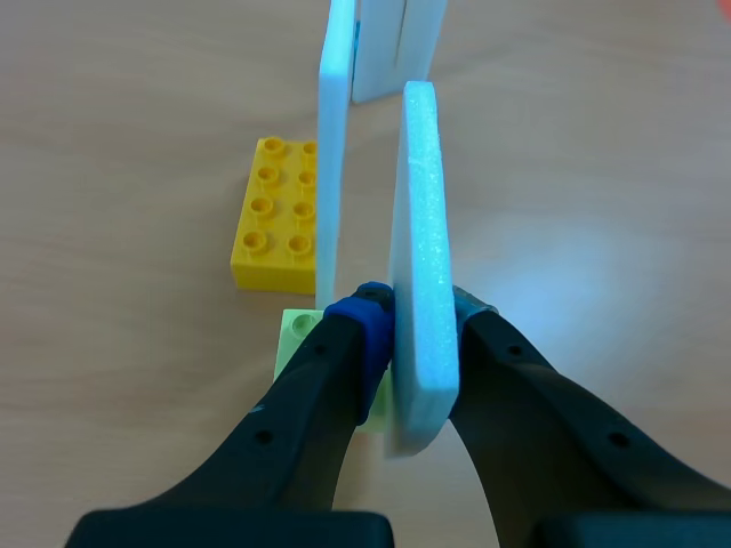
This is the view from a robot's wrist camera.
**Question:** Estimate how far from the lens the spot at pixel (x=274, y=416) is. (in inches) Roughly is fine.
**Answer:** about 3 inches

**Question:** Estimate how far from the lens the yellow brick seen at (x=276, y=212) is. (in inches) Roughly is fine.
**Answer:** about 7 inches

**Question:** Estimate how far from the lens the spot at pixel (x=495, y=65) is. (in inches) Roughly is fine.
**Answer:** about 10 inches

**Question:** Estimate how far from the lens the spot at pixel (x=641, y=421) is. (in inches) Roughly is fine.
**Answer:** about 6 inches

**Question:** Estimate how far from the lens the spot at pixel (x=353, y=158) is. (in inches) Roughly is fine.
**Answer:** about 8 inches

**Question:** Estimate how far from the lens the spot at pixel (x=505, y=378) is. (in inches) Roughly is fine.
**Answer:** about 3 inches

